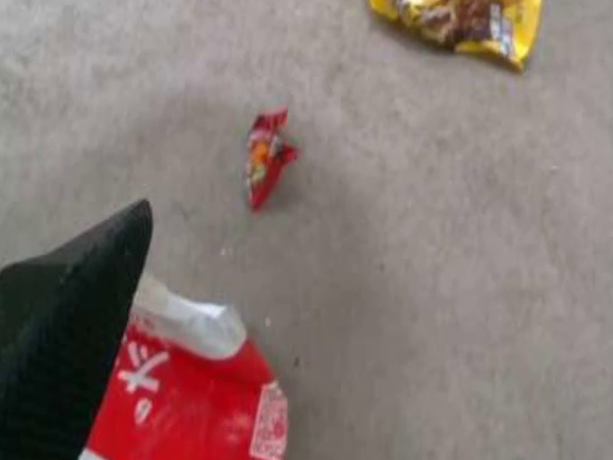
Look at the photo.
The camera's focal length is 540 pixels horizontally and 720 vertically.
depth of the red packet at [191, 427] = 297 mm
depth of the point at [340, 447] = 337 mm
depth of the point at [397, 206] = 452 mm
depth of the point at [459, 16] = 578 mm
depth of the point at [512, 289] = 432 mm
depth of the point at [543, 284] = 442 mm
